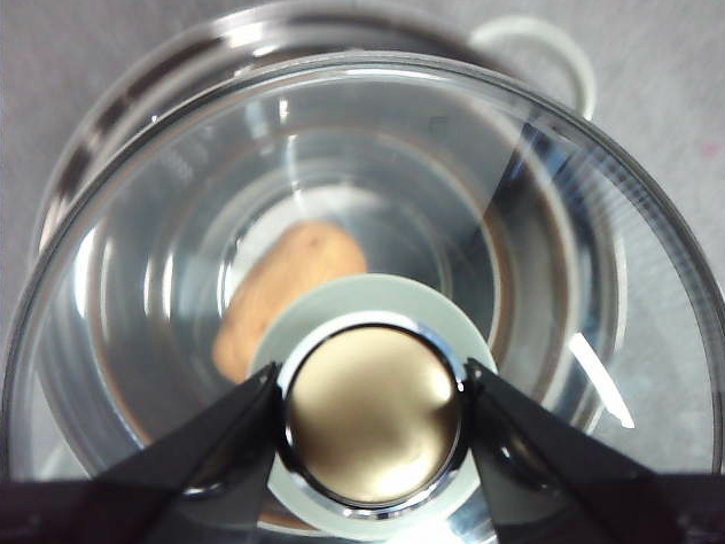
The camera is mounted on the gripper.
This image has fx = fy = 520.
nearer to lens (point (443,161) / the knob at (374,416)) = the knob at (374,416)
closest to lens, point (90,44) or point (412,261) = point (412,261)
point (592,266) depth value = 24 cm
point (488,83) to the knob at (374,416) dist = 12 cm
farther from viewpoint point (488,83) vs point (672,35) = point (672,35)
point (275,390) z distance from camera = 11 cm
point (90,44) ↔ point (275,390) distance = 36 cm
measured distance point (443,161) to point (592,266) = 9 cm
